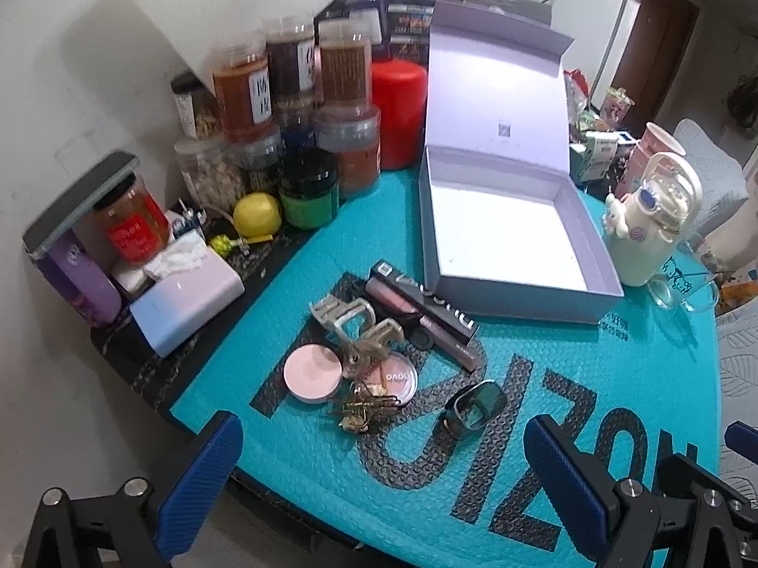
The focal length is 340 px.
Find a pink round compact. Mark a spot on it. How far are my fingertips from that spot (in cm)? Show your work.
Where the fingertips would meet: pixel (379, 404), depth ≈ 13.1 cm
Pink round compact: pixel (313, 373), depth ≈ 28.4 cm
Forward = object depth − fingertip depth = 28.4 − 13.1 = 15.3 cm
Right of the fingertips ≈ -5.6 cm
Down from the fingertips ≈ 1.5 cm
Straight-line distance = √(forward² + right² + down²) = √(15.3² + (-5.6)² + 1.5²) = 16.4 cm
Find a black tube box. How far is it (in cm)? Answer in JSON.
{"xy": [426, 303], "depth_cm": 32.0}
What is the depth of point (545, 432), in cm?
9.5
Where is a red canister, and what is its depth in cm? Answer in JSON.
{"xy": [397, 111], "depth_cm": 38.8}
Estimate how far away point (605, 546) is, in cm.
5.2
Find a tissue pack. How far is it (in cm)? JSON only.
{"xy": [186, 300], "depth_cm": 30.5}
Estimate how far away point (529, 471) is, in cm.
26.8
